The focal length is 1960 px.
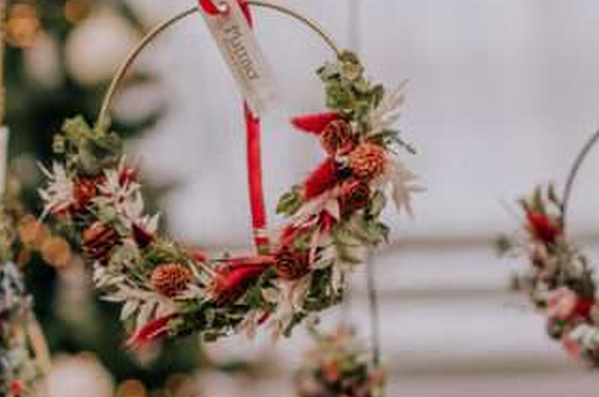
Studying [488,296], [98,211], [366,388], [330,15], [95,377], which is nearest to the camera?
[98,211]

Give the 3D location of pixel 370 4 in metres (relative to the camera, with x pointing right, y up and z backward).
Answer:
(0.29, 0.79, -7.97)

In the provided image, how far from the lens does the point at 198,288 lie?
2.43 m

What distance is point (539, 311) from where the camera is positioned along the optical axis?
3297 mm

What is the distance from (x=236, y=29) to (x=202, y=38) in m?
6.05

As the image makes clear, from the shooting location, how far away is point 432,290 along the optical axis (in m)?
9.58

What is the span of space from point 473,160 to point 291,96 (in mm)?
878

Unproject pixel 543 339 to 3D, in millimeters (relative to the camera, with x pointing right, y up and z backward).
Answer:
(1306, -758, -10562)

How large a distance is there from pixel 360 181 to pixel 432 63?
19.4 feet

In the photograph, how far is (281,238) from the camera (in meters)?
2.41

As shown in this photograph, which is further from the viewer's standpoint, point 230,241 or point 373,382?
point 230,241

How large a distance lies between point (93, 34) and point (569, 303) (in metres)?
2.24

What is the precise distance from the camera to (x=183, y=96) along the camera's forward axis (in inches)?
345

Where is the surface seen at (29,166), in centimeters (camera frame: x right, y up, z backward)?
(-73, 9, -528)

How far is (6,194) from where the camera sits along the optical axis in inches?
125

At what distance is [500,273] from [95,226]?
303 inches

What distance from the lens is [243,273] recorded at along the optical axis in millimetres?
2406

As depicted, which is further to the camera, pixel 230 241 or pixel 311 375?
pixel 230 241

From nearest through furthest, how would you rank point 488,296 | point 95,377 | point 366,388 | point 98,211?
point 98,211 < point 366,388 < point 95,377 < point 488,296

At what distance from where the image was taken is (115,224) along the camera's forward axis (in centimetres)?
246

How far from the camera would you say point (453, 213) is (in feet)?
30.8

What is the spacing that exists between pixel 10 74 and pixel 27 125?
0.51ft

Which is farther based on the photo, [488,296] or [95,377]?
[488,296]
